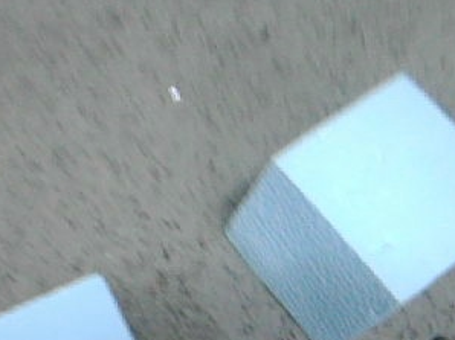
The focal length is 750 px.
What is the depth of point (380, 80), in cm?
32.2
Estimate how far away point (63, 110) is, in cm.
28.9
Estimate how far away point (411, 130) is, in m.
0.238
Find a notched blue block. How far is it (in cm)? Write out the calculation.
Position in the image: (385, 195)
Opposite edges: (309, 131), (428, 284)
Apparent size = sqrt((428 - 309)**2 + (284 - 131)**2) = 194 px
Actual size ~ 5.8 cm
Distance from the camera = focal length * actual size / apparent size = 750 * 5.8 / 194 = 22.4 cm
